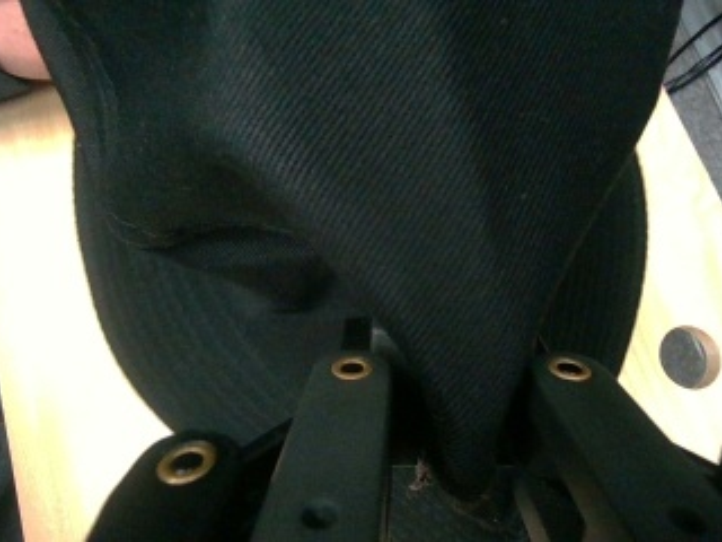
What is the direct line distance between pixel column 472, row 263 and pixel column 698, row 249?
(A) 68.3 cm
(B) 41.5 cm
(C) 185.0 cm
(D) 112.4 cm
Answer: B
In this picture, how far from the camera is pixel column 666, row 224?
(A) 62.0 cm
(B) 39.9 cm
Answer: B
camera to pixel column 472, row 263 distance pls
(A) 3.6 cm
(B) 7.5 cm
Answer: B
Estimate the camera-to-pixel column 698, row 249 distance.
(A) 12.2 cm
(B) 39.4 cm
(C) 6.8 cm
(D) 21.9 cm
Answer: B
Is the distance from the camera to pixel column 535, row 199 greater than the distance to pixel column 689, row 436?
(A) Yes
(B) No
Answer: B
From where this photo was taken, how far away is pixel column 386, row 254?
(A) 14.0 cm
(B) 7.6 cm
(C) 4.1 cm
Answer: B
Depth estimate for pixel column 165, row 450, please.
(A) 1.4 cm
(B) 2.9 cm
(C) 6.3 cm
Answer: C
